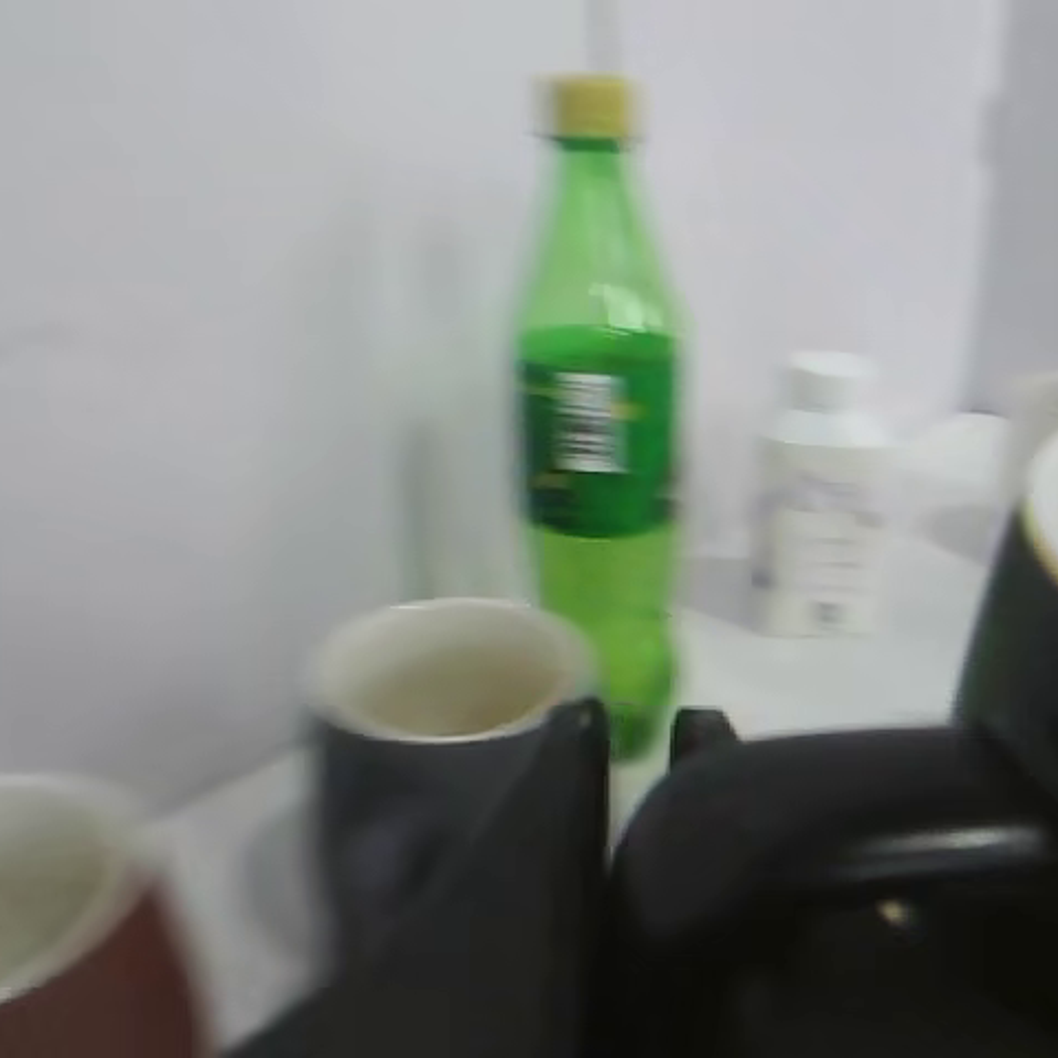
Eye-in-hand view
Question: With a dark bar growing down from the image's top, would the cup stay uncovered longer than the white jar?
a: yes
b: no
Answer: a

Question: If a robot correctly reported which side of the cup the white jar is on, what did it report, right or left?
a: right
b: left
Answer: a

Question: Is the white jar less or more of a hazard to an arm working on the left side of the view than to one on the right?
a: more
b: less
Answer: b

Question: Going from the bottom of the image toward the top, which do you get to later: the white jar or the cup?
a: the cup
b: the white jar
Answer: b

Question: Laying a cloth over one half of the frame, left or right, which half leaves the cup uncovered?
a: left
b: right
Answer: b

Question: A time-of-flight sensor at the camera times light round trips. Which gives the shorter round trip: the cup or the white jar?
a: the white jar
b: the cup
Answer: b

